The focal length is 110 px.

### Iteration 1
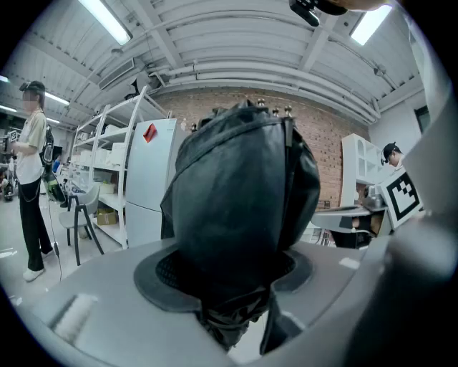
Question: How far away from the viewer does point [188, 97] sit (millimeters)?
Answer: 1500


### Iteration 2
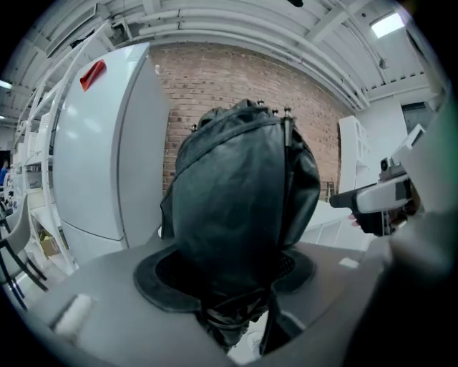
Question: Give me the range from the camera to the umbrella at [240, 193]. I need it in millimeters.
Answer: 67

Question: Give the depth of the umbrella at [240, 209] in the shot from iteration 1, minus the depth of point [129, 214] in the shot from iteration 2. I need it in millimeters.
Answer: -297

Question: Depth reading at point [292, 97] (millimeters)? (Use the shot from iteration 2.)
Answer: 1005

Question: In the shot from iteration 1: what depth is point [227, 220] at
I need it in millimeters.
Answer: 66

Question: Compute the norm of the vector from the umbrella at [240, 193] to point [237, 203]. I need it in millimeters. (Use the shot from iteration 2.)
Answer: 6

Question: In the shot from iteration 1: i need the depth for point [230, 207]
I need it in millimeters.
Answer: 65

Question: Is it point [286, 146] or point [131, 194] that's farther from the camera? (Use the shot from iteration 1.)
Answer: point [131, 194]

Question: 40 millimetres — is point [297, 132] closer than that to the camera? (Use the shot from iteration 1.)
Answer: no

